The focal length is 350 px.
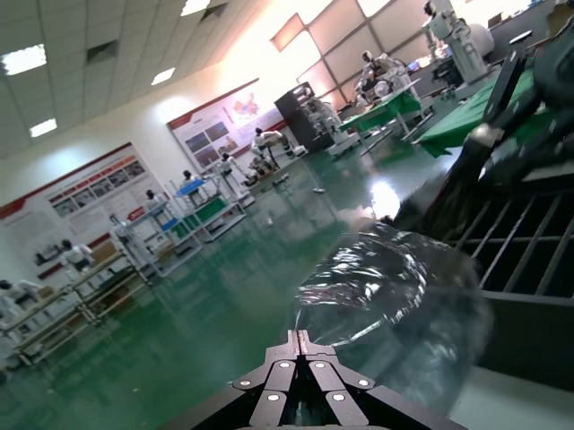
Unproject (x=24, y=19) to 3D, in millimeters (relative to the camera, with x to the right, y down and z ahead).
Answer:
(-2626, -1966, 3522)

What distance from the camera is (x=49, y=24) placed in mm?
3786

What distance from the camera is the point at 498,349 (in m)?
0.44

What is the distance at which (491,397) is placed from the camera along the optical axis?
1.443 ft

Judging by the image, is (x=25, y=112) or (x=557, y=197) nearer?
(x=557, y=197)

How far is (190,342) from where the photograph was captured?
307.8cm

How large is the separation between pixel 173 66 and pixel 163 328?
5096 mm

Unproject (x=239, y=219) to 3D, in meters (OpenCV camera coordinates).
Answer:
(-0.810, 0.097, 6.278)

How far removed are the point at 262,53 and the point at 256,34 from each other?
417mm

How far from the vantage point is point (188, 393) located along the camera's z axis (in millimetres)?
2395

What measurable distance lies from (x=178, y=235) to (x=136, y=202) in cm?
131.5

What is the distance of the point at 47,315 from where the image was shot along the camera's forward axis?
5266 mm

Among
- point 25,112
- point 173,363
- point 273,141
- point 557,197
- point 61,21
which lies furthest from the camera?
point 273,141

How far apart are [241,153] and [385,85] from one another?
353.8cm

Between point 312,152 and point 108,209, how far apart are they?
414.3 centimetres

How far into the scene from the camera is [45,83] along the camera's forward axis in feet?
15.65

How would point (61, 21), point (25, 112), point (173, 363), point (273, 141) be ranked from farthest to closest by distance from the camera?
1. point (273, 141)
2. point (25, 112)
3. point (61, 21)
4. point (173, 363)

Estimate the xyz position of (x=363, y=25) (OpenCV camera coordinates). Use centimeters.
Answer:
(150.6, -358.5, 665.2)

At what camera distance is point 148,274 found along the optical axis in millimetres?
5802

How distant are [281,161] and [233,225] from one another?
1708 mm

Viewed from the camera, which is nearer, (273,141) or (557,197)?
(557,197)

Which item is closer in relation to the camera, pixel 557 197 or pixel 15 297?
pixel 557 197

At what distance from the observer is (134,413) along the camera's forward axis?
2525mm
